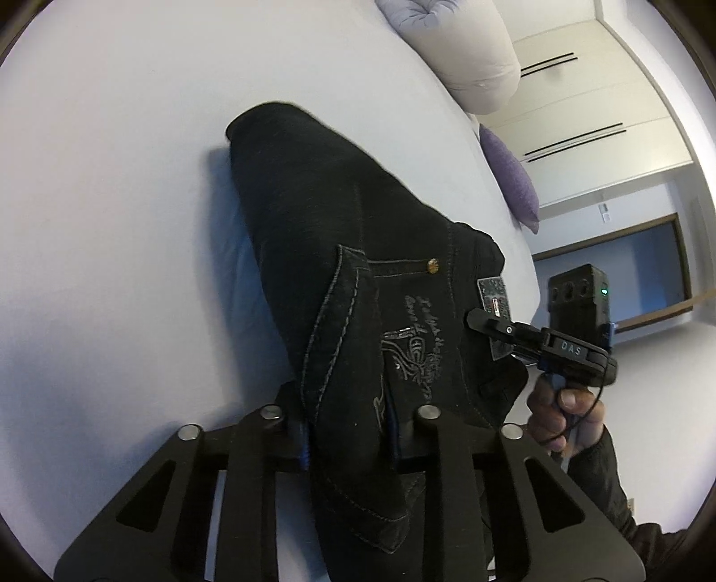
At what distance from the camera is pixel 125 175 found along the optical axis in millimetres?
72
